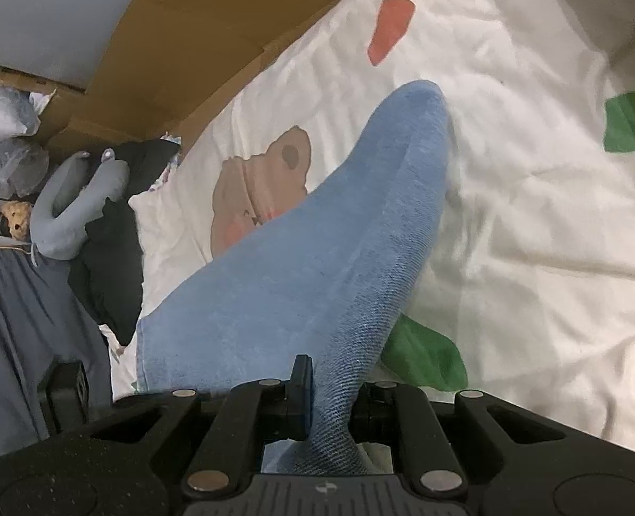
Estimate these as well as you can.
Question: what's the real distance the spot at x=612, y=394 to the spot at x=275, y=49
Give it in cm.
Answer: ~59.6 cm

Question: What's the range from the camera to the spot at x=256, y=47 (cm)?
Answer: Close to 58.2 cm.

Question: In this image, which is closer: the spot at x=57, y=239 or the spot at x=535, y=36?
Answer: It looks like the spot at x=535, y=36 is nearer.

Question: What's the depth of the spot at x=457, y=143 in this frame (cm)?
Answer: 26.5 cm or so.

